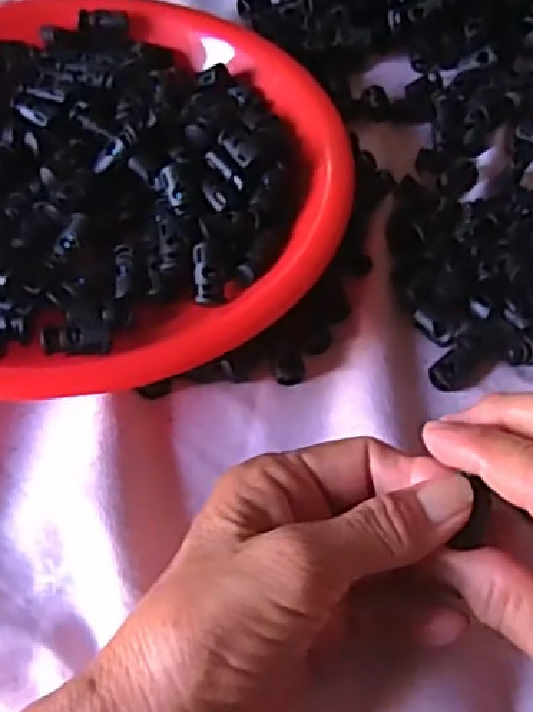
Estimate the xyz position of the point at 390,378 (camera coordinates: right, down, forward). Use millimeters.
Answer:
(53, 9, 346)

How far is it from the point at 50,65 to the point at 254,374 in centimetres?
20.8

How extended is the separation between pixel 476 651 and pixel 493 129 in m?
0.27

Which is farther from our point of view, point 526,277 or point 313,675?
point 526,277

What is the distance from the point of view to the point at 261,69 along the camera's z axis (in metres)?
0.42

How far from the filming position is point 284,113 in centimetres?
40.5

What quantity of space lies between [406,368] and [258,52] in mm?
190

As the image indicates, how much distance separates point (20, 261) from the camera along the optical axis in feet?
1.13

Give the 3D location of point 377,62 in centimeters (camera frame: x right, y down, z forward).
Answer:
(6.4, -16.9, 45.7)

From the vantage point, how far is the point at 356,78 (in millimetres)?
443

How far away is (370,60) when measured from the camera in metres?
0.46

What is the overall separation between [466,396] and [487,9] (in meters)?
0.25

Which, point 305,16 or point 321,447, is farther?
point 305,16

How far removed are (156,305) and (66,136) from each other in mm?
100

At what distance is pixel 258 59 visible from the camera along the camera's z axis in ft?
1.38

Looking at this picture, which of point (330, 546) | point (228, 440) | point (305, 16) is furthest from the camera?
point (305, 16)

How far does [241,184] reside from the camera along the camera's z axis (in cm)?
36.6

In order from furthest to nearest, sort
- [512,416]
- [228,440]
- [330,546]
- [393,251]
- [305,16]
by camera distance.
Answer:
[305,16] → [393,251] → [228,440] → [512,416] → [330,546]

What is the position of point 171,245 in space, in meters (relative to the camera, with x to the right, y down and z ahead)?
(-0.041, -0.048, 0.346)

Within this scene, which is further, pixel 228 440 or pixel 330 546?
pixel 228 440

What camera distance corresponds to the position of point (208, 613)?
0.23m

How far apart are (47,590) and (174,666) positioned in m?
0.10

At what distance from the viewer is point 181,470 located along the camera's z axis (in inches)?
12.83
